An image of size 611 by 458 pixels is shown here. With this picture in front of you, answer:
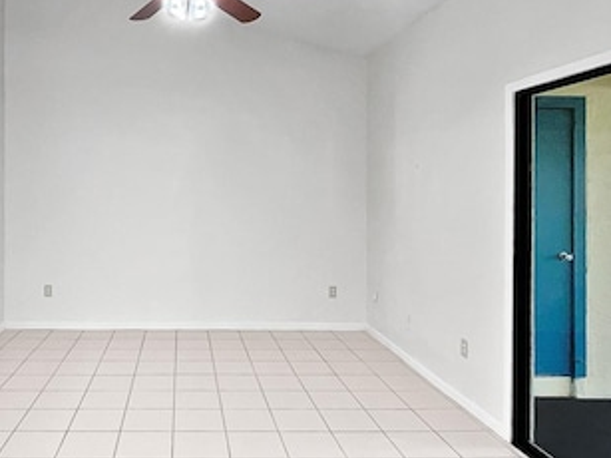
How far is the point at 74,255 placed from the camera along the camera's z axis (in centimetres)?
514

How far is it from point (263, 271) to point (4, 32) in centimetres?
340

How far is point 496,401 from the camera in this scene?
3574mm

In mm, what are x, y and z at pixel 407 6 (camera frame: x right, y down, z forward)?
(688, -1616, 4251)

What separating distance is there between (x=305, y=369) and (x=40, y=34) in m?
3.88

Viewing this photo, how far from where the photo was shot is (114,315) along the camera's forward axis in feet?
17.3

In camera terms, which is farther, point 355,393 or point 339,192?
point 339,192

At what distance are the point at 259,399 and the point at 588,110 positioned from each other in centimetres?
281

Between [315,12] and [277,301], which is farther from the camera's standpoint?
[277,301]

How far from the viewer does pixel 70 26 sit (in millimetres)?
4993

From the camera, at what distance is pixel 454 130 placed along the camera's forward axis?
4002 millimetres

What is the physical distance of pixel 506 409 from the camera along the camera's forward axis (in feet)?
11.4

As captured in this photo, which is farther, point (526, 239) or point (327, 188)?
point (327, 188)

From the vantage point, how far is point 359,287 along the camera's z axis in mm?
5828

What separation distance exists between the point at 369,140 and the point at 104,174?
8.49 feet

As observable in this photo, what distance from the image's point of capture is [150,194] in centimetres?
529

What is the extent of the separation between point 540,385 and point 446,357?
64 cm

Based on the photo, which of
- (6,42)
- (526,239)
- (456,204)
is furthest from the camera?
(6,42)

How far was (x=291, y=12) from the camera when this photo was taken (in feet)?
15.6

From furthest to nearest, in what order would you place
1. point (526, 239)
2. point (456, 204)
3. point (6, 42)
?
point (6, 42)
point (456, 204)
point (526, 239)

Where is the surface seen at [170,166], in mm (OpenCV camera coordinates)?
(-1338, -617, 5322)

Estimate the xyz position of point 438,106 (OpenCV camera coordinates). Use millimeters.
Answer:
(886, -874, 4217)

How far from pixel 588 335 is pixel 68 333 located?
412 centimetres
